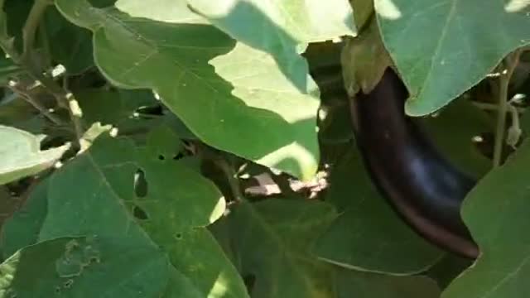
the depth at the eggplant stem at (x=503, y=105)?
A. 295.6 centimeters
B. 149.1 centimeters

B

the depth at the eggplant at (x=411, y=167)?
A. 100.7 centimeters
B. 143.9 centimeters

B

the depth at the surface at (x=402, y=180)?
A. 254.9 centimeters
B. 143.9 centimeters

B

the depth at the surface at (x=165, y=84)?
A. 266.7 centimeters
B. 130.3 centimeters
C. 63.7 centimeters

B

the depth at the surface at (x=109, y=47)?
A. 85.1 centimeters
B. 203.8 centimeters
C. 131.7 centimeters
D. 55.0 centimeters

C

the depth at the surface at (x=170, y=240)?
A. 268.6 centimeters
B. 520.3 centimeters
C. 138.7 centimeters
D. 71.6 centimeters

C

